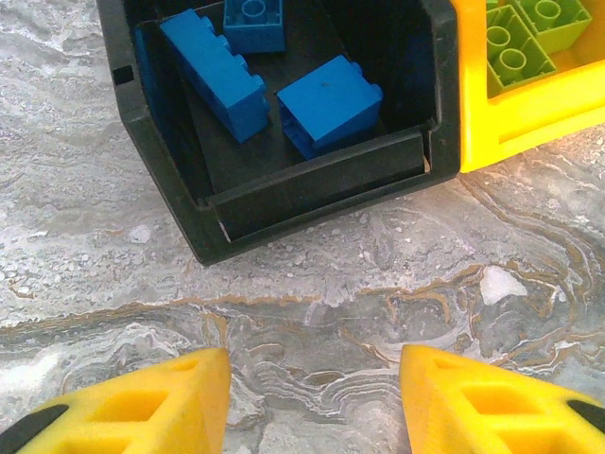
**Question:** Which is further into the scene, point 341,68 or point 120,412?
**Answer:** Point 341,68

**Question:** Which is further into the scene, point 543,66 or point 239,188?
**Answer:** Point 543,66

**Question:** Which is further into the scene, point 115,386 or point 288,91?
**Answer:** Point 288,91

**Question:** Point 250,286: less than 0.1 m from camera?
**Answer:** No

